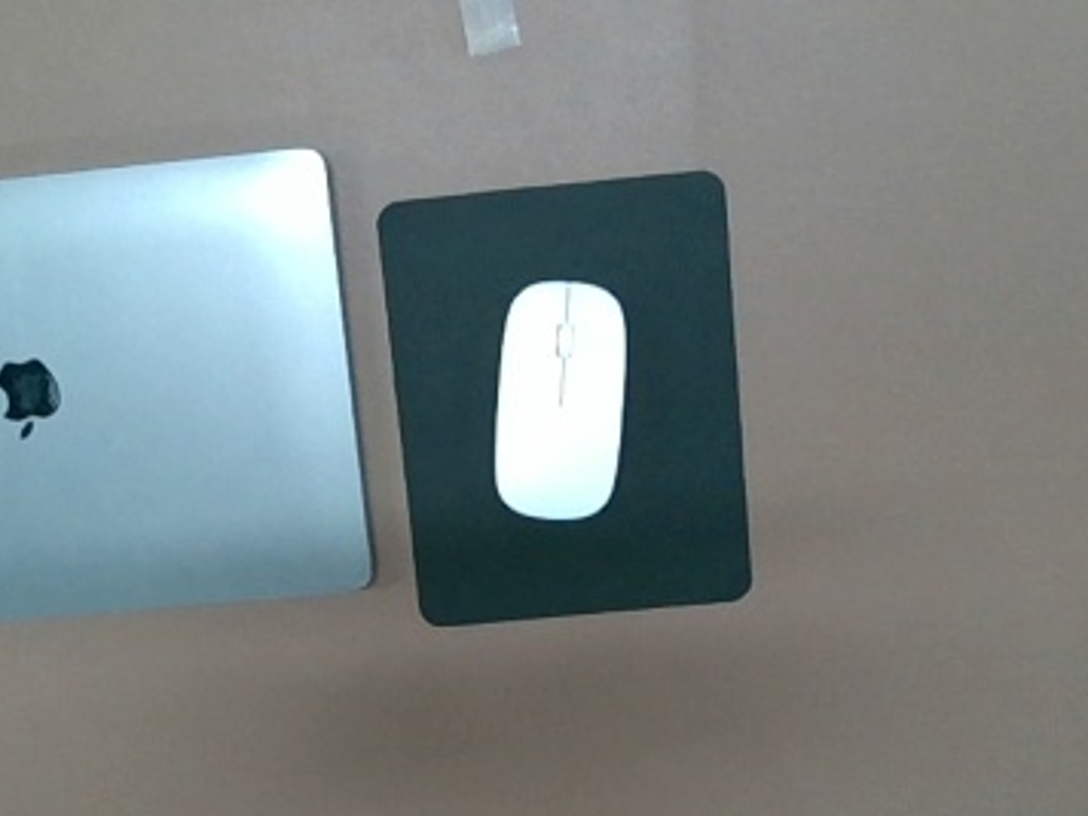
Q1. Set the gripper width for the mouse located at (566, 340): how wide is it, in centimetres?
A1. 5.7 centimetres.

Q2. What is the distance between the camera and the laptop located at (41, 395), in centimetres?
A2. 56.2 centimetres.

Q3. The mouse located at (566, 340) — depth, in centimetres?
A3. 55.0 centimetres.

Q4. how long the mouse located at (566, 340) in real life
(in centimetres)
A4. 11.1 centimetres.

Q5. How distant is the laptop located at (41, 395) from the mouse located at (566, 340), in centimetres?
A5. 25.0 centimetres.

